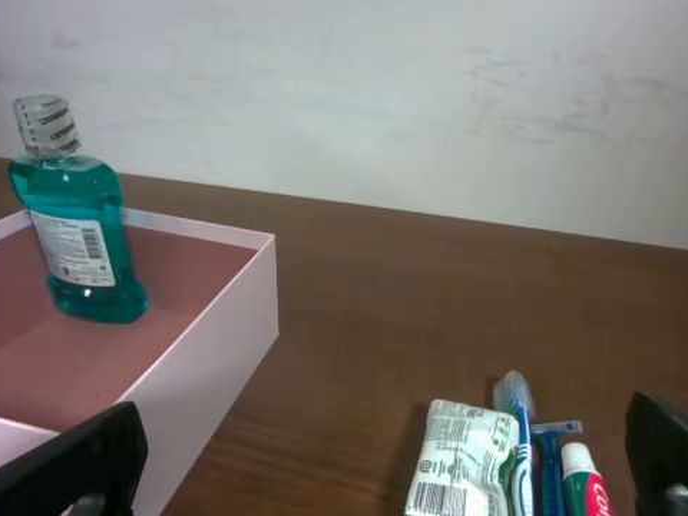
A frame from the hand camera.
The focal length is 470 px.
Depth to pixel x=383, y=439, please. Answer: approximately 29.9 centimeters
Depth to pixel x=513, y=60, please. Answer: approximately 51.5 centimeters
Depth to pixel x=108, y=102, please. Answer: approximately 65.0 centimeters
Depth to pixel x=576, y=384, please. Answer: approximately 35.0 centimeters
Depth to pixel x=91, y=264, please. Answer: approximately 35.3 centimeters
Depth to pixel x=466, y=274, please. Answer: approximately 49.0 centimeters
